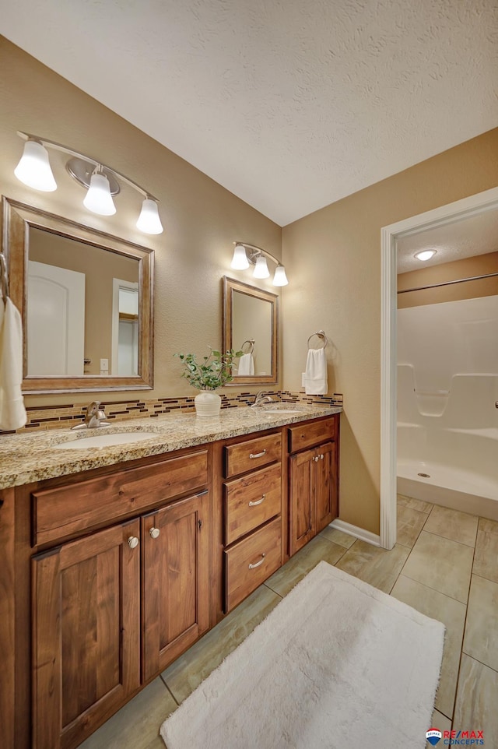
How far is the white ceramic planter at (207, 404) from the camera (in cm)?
158.8
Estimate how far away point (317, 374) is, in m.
2.09
